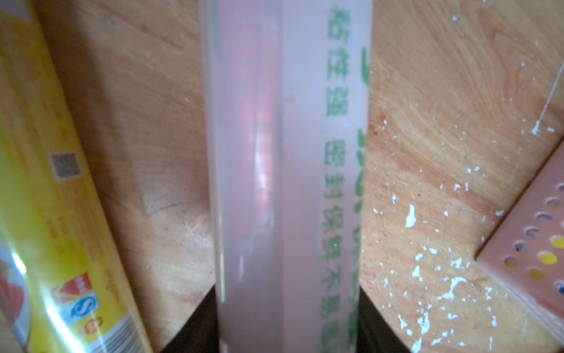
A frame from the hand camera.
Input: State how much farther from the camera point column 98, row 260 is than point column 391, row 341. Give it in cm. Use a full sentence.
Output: The difference in camera distance, point column 98, row 260 minus point column 391, row 341, is 3.9 cm.
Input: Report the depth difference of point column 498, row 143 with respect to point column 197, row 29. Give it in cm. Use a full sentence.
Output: Behind point column 197, row 29, at a greater camera distance, sits point column 498, row 143, by 6.2 cm.
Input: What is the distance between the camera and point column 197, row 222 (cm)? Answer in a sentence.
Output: The distance between the camera and point column 197, row 222 comes out to 12.8 cm.
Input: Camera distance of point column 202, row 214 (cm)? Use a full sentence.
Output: In this image, the depth of point column 202, row 214 is roughly 12.8 cm.
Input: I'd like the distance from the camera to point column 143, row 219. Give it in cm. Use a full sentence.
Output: The distance from the camera to point column 143, row 219 is 12.1 cm.
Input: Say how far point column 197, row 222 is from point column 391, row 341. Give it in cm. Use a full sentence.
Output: The distance separating point column 197, row 222 and point column 391, row 341 is roughly 11.3 cm.
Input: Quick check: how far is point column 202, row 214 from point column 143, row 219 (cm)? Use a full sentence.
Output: A string stretched from point column 202, row 214 to point column 143, row 219 would measure 3.4 cm.
